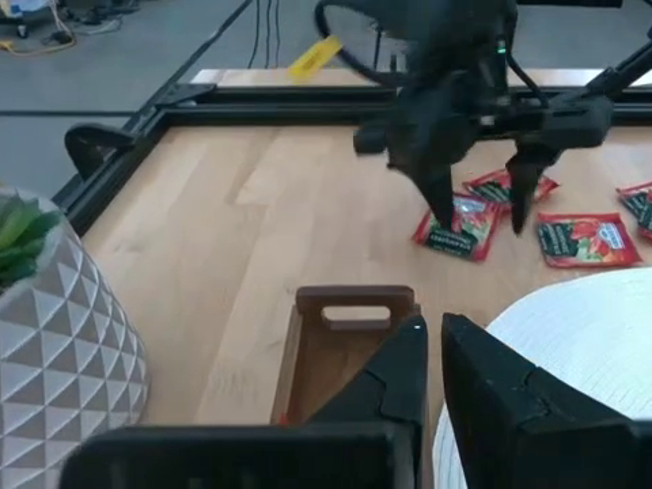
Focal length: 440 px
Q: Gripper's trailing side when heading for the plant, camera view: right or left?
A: right
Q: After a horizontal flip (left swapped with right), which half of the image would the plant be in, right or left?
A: right
